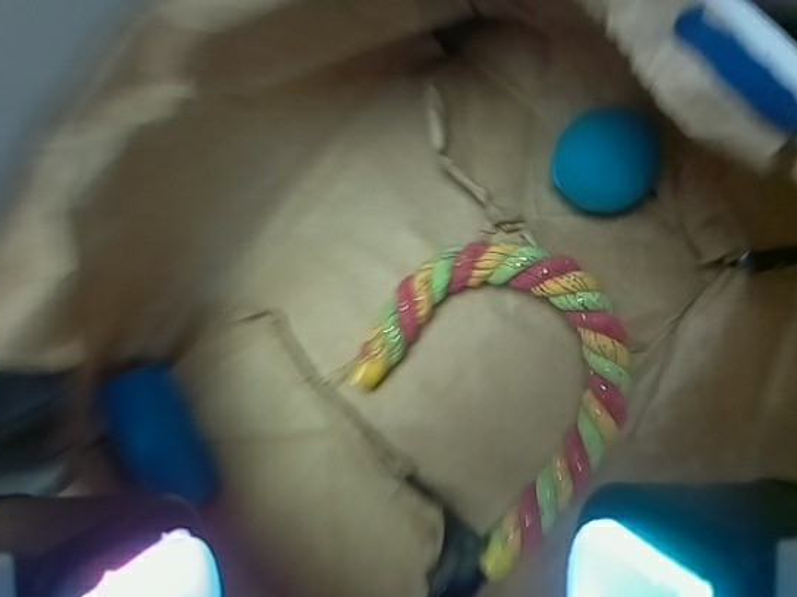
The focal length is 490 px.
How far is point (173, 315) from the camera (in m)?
0.211
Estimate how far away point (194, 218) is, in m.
0.197
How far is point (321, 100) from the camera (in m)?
0.202
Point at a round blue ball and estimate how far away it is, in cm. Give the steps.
Location: (604, 164)
Endpoints: (553, 161), (660, 161)
Span in pixels = 660 − 553 = 107 px
Real span ≈ 3.9 cm
Distance = focal length × real span / span in pixels = 490 × 3.9 / 107 = 17.9 cm
